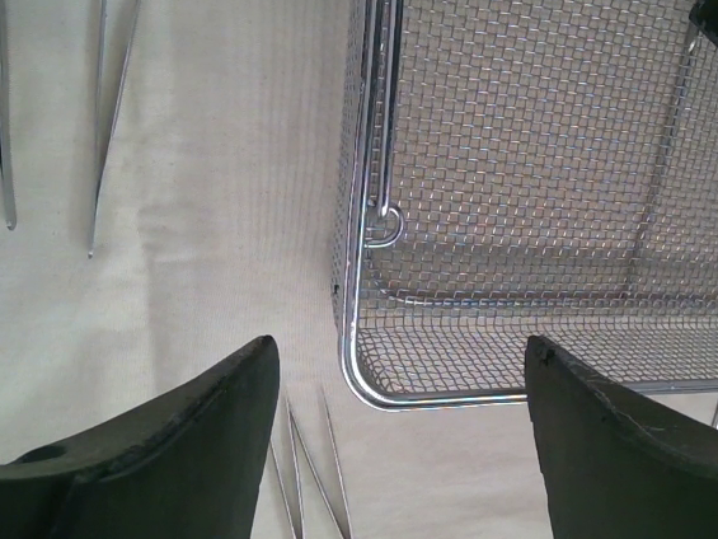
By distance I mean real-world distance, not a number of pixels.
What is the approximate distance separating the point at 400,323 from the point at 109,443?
0.20 m

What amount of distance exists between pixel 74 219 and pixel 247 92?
8.7 centimetres

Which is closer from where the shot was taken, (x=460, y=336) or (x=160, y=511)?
(x=160, y=511)

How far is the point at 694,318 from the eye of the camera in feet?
1.04

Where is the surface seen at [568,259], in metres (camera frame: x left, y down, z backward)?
(-0.113, -0.005, -0.285)

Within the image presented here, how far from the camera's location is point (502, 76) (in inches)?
9.73

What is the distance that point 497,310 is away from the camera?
286 mm

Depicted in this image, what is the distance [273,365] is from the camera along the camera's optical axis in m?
0.14

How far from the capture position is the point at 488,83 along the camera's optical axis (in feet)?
0.81

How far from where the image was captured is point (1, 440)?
25.4cm

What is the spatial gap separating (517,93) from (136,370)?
0.22 metres

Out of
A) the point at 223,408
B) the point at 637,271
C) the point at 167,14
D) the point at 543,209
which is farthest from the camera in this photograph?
the point at 637,271

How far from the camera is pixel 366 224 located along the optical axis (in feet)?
0.62

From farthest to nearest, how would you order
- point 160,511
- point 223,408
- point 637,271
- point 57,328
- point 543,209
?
1. point 637,271
2. point 543,209
3. point 57,328
4. point 223,408
5. point 160,511

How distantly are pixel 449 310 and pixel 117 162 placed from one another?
0.17m

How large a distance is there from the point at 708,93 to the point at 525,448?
0.728 feet

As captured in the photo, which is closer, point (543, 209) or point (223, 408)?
point (223, 408)

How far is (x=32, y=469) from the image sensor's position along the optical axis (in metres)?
0.07

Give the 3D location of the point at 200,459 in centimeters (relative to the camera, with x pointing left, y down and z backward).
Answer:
(2.7, 3.2, -9.4)

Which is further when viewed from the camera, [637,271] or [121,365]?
[637,271]

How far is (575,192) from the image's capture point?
273 millimetres

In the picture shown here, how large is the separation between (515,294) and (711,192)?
0.13 metres

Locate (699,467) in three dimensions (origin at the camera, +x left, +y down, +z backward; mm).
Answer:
(-39, 23, -58)
